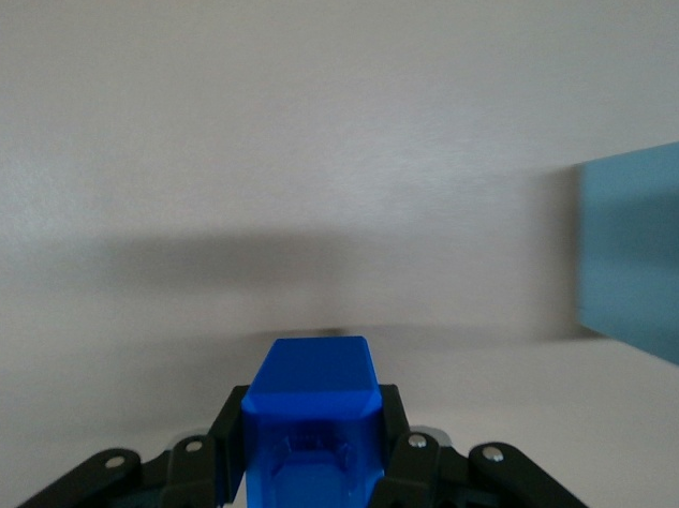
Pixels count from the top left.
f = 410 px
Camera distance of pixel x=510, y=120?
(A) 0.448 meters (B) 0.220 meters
(B) 0.220 meters
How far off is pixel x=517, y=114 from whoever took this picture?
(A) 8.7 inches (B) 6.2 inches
(A) 8.7 inches
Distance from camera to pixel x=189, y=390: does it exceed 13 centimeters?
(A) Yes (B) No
(A) Yes
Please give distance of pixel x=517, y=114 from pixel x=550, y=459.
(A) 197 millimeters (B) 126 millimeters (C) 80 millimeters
(A) 197 millimeters
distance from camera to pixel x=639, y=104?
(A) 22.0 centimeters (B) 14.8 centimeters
(A) 22.0 centimeters
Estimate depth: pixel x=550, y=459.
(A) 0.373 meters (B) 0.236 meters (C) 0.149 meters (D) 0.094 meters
(B) 0.236 meters
